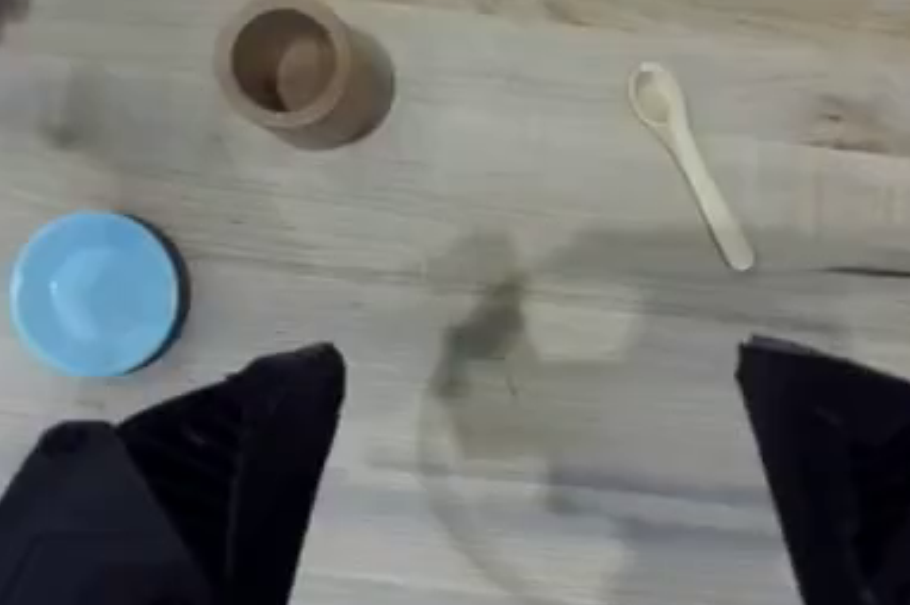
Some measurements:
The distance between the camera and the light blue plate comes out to 16.5 inches.
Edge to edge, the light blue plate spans 3.3 inches.
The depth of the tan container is 16.1 inches.
